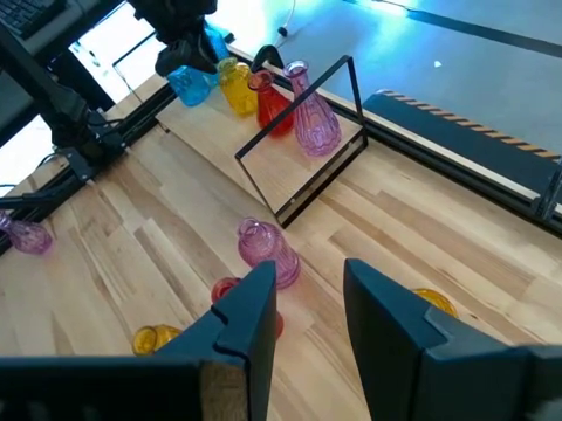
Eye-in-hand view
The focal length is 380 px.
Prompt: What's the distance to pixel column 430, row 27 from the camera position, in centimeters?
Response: 203.8 cm

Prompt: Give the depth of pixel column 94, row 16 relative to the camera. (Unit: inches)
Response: 40.6 in

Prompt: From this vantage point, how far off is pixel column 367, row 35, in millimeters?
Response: 2170 mm

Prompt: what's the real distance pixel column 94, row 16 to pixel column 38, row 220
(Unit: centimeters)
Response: 60.2 cm

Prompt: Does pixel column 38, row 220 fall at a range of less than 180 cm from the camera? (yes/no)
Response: yes

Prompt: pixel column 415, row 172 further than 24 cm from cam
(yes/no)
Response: yes

